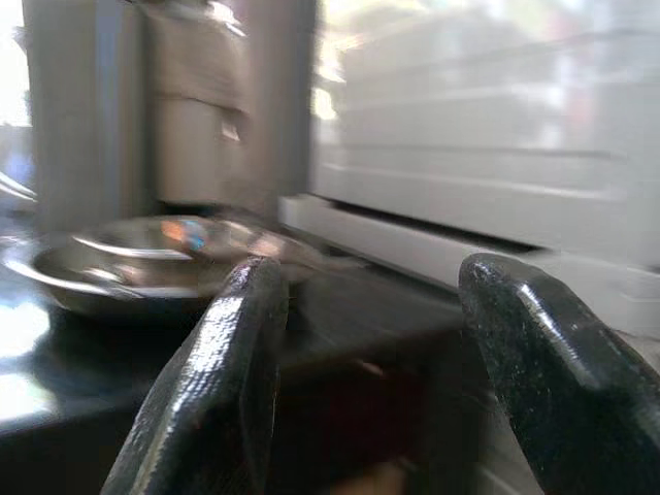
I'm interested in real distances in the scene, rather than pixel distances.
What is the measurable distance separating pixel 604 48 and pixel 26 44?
18.89 inches

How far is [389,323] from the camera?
292 mm

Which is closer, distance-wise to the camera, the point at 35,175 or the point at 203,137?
the point at 35,175

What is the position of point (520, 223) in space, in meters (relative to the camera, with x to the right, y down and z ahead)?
(0.170, -0.014, 0.364)

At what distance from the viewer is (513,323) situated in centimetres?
7.4

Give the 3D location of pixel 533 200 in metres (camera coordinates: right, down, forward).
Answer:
(0.176, -0.033, 0.352)

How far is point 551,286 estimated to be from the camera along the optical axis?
0.238 ft

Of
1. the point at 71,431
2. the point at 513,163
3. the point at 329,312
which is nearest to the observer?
the point at 71,431

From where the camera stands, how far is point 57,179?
1.258ft

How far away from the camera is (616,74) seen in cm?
29.8

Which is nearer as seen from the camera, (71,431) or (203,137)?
(71,431)

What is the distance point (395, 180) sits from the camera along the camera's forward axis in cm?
49.6

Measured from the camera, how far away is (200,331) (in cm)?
6.6

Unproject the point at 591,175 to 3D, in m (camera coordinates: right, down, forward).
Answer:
(0.201, -0.048, 0.313)

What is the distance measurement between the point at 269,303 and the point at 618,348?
0.188ft

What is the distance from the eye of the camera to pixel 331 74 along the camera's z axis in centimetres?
60.6

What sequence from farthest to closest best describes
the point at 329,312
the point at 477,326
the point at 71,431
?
the point at 329,312 > the point at 71,431 > the point at 477,326

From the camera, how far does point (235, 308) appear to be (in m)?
0.07

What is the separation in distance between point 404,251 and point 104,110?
0.34 m

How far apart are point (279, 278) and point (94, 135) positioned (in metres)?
0.37

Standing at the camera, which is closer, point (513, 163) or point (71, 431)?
point (71, 431)

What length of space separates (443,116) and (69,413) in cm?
40.1

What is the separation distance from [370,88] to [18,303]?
0.44m
